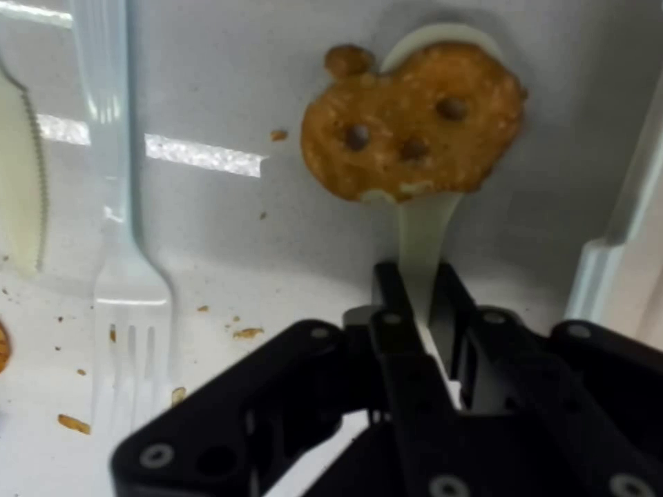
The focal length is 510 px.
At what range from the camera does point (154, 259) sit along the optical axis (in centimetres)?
16.9

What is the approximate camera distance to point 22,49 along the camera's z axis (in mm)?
142

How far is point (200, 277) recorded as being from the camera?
17.2 cm

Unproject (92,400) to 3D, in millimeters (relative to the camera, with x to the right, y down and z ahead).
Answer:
(-93, 59, 194)

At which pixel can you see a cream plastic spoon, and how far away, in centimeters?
(424, 231), 16.2 centimeters

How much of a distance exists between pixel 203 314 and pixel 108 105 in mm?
75

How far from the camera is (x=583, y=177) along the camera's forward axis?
0.157m

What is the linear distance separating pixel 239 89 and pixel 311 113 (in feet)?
0.074

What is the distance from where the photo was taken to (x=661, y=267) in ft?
0.550

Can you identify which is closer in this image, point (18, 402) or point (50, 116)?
point (50, 116)

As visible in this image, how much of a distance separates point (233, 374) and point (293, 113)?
0.266 feet

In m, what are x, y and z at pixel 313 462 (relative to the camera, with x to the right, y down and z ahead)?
(-0.004, 0.050, 0.117)

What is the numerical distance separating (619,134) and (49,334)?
0.201 meters

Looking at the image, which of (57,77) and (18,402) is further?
(18,402)

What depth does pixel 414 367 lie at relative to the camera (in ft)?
0.326

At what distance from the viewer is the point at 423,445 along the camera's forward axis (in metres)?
0.076

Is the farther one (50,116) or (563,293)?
(563,293)

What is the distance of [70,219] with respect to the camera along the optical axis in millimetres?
163

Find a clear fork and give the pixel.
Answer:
(132, 276)
